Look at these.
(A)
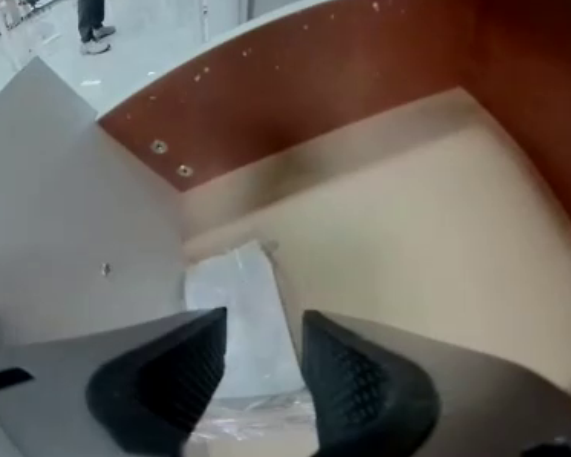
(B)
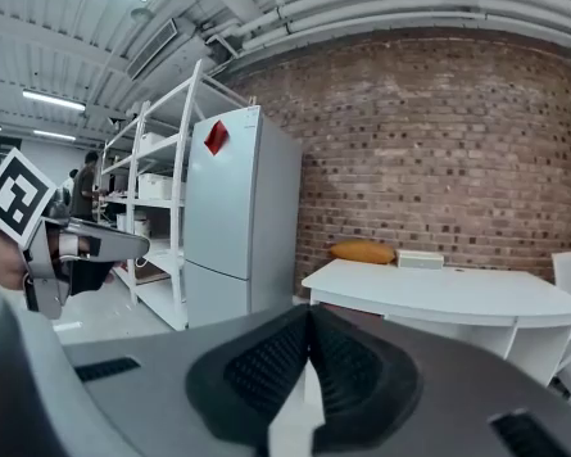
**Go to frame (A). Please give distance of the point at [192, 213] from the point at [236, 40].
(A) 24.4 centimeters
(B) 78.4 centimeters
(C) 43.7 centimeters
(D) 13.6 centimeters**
D

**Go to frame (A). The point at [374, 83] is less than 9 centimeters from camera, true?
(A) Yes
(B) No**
B

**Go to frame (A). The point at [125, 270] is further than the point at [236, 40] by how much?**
2.1 centimeters

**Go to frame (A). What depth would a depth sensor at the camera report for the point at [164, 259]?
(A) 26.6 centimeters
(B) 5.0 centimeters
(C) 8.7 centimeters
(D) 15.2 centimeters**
D

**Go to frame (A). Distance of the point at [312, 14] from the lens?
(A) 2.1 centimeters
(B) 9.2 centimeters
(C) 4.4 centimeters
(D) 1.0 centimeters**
B

